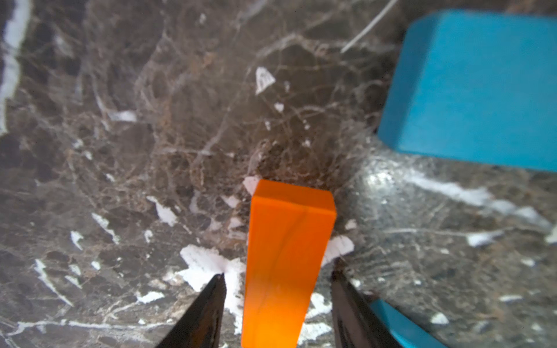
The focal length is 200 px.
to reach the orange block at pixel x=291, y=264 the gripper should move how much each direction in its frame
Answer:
0.2 in right, then 1.0 in up, then 0.3 in back.
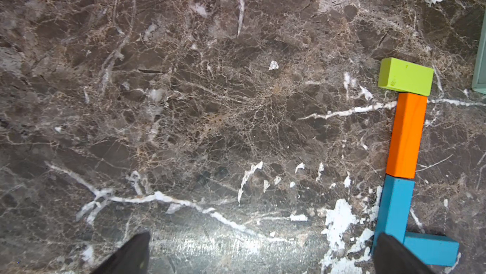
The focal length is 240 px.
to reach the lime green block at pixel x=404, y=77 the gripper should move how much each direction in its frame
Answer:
6.2 in right, then 0.2 in up, then 7.4 in forward.
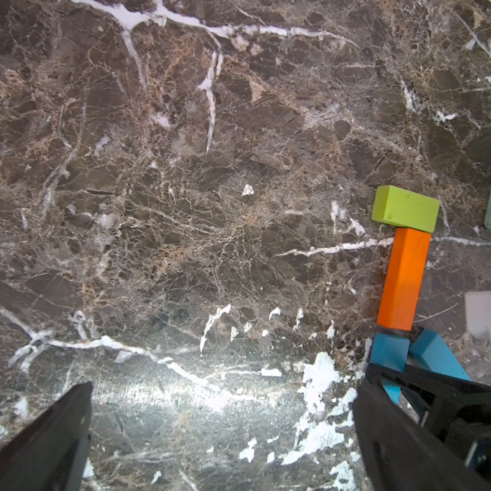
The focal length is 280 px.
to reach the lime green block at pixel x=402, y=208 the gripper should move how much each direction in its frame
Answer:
6.4 in right, then 0.1 in up, then 6.9 in forward.
